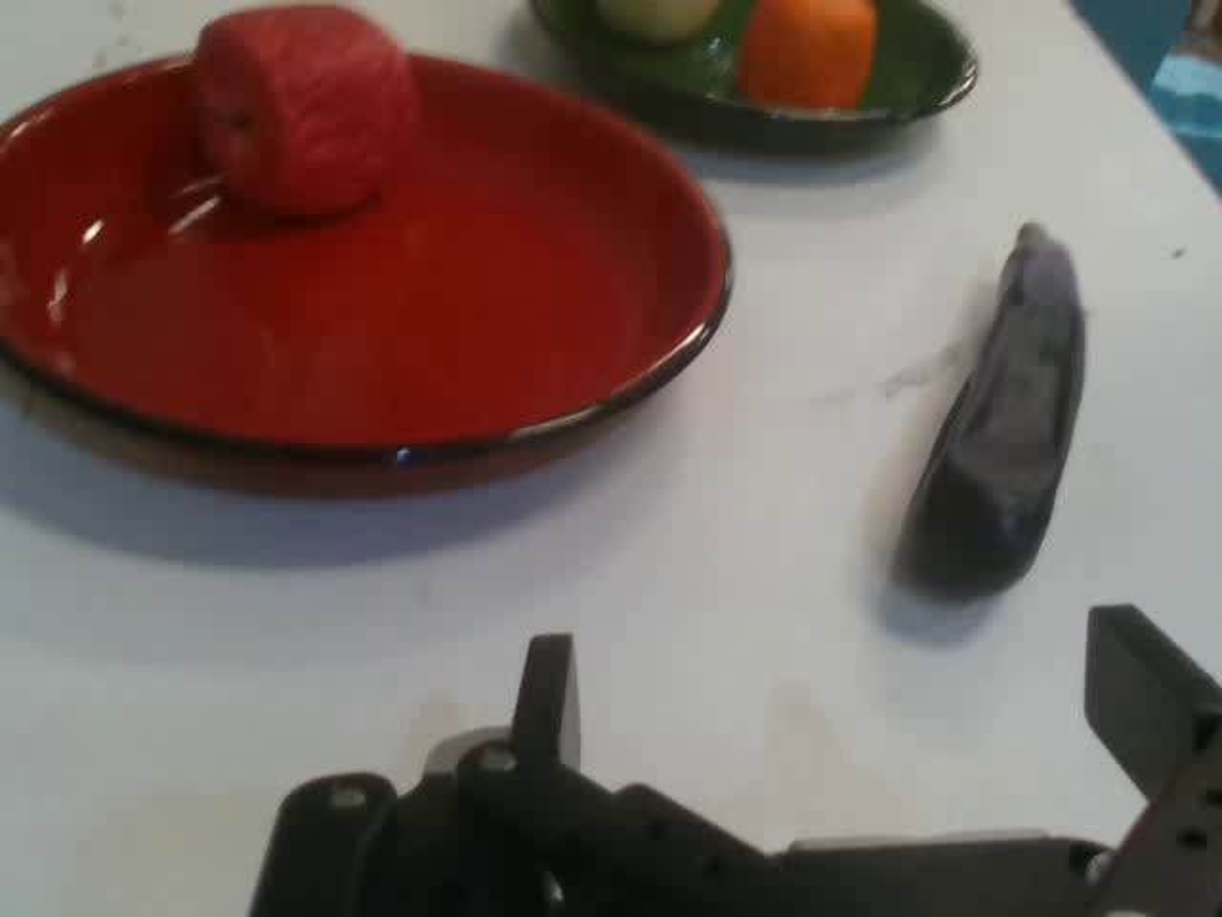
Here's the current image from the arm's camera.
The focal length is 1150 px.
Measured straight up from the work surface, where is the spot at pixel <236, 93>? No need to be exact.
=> 5cm
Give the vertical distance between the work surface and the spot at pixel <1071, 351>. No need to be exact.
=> 4cm
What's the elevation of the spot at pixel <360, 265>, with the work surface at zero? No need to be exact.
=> 0cm
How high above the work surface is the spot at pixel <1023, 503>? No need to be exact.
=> 3cm
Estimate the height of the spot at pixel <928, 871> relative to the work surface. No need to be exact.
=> 14cm
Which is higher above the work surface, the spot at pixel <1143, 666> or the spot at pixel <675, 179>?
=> the spot at pixel <1143, 666>
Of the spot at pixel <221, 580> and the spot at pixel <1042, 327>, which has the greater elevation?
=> the spot at pixel <1042, 327>
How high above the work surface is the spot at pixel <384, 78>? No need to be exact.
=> 5cm
